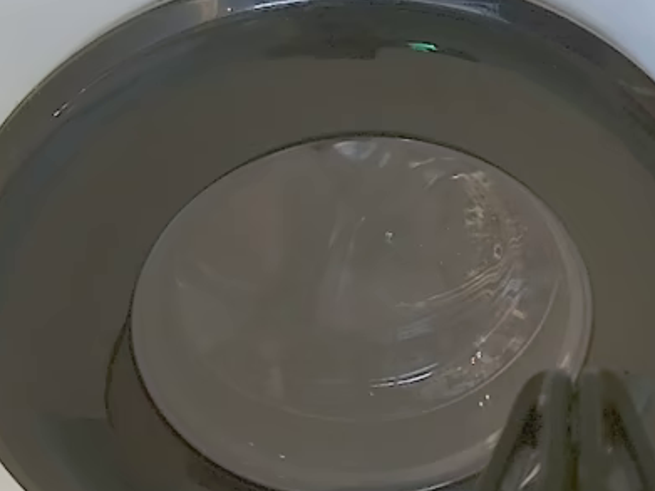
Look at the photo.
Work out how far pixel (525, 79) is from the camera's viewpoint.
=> 43.8 centimeters
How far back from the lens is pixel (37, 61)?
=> 48.2 centimeters
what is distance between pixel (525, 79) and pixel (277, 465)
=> 34.3 centimeters
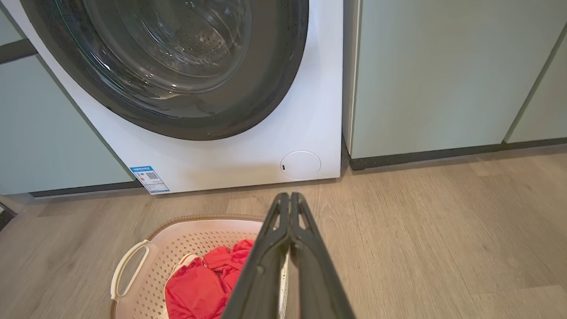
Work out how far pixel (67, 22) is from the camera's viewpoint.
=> 39.8 centimeters
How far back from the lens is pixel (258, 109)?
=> 48.6 centimeters
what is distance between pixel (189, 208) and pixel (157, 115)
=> 31.9 centimeters
